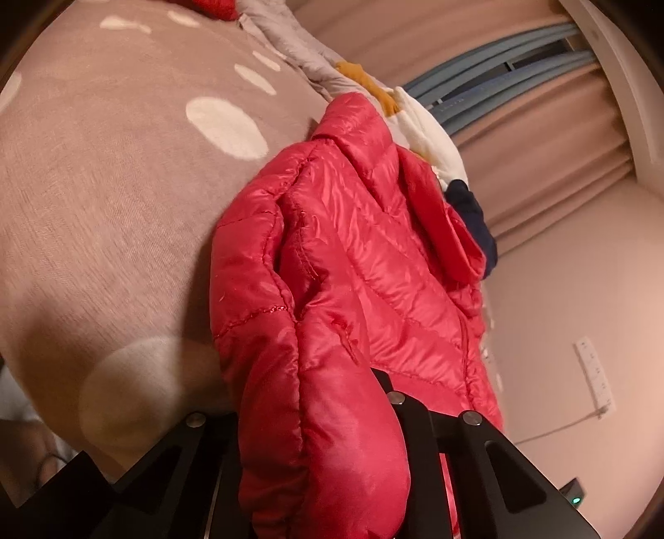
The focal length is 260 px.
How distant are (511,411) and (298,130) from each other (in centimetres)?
119.4

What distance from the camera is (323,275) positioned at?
0.088 metres

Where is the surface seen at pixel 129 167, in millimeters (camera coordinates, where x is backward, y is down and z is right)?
(-67, -45, -77)

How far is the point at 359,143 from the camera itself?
194 mm

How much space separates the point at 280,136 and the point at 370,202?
0.301 feet

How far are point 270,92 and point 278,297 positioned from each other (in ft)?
0.893

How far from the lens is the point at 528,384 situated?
80.4 cm

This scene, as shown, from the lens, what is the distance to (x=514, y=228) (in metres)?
1.274

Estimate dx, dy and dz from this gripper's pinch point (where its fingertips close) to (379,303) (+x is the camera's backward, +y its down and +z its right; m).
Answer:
(-0.015, -0.024, 0.028)

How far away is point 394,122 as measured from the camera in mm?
635

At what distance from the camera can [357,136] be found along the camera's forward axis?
0.198 m

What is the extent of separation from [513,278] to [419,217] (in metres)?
1.399

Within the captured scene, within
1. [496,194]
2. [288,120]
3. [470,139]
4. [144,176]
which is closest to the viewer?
[144,176]

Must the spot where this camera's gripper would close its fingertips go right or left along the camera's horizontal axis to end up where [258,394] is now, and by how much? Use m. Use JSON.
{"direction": "left", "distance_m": 0.019}

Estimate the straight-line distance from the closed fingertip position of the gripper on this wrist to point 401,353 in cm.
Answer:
4.1

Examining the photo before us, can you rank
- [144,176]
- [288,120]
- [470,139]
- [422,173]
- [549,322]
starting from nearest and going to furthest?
[144,176], [288,120], [422,173], [549,322], [470,139]

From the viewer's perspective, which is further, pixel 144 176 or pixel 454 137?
pixel 454 137

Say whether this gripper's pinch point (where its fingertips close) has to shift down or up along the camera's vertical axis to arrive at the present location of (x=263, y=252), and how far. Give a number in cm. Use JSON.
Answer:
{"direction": "up", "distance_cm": 4.6}

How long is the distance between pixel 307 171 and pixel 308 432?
4.97 inches

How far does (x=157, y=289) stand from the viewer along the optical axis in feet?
0.226

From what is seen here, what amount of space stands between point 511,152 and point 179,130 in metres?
1.554

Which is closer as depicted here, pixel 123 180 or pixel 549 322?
pixel 123 180

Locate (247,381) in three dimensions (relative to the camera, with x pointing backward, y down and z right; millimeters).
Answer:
(-66, 27, -24)

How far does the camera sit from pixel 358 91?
490 millimetres

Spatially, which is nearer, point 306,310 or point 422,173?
point 306,310

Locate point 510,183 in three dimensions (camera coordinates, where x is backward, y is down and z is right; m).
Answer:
(-1.121, -0.580, 1.027)

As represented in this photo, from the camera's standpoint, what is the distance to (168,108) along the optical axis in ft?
0.300
